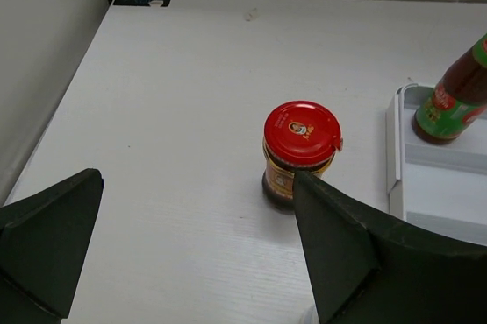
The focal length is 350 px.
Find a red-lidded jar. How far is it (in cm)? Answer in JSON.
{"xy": [303, 140], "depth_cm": 29.5}
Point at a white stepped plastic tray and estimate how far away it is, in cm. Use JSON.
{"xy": [440, 186], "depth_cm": 38.7}
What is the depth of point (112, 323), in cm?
36.2
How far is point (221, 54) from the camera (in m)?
0.544
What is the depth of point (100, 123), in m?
0.503
